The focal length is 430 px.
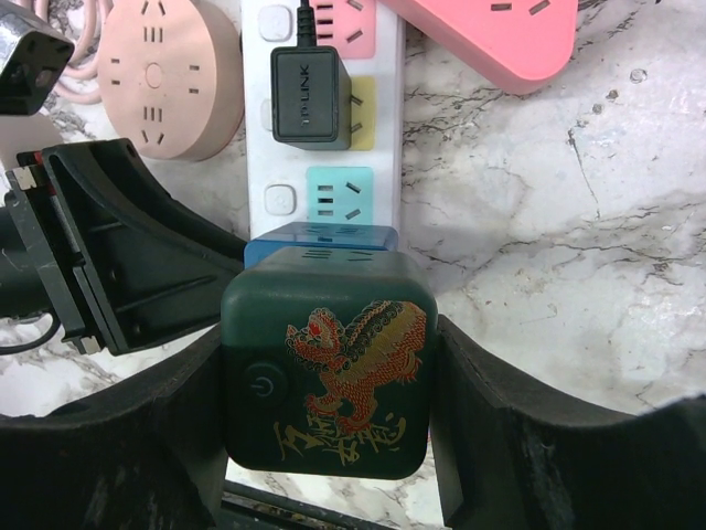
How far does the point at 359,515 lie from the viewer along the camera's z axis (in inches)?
12.08

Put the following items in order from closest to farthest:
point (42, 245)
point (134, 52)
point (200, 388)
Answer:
point (200, 388), point (42, 245), point (134, 52)

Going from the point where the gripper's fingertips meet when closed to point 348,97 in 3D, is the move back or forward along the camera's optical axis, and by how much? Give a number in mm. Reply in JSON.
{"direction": "forward", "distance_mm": 41}

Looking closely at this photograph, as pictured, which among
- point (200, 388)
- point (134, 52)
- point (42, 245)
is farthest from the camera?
point (134, 52)

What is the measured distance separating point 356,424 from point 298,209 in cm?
13.6

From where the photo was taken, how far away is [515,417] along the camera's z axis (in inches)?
2.57

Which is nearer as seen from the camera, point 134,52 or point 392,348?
point 392,348

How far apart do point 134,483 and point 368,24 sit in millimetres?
200

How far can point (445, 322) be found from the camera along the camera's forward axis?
0.424ft

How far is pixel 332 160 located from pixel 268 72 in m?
0.05

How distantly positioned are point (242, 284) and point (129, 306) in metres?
0.13

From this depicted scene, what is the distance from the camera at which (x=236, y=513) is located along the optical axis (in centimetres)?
36.3

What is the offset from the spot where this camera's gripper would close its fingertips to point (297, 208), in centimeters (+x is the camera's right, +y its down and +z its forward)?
(-2.5, -5.0, 7.4)

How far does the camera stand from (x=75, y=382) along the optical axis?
1.382 feet

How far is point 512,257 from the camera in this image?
22.5cm

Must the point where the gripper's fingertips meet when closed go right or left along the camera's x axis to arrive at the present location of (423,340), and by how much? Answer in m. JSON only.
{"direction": "right", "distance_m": 0.022}

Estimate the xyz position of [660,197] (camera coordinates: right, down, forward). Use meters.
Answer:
(0.137, -0.032, 0.193)

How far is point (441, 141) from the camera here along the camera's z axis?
0.746 ft

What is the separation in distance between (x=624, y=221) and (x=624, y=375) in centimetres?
7.8

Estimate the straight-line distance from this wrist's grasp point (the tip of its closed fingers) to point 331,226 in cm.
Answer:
7.0

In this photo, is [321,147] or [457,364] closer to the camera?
[457,364]

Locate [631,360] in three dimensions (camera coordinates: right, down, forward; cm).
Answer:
(13.6, 4.6, 21.2)

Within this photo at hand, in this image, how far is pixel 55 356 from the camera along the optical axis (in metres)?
0.43

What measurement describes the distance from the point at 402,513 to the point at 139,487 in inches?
10.35

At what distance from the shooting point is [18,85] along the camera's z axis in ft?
0.62

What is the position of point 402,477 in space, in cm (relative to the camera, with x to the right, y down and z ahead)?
(1.2, 5.6, 11.5)
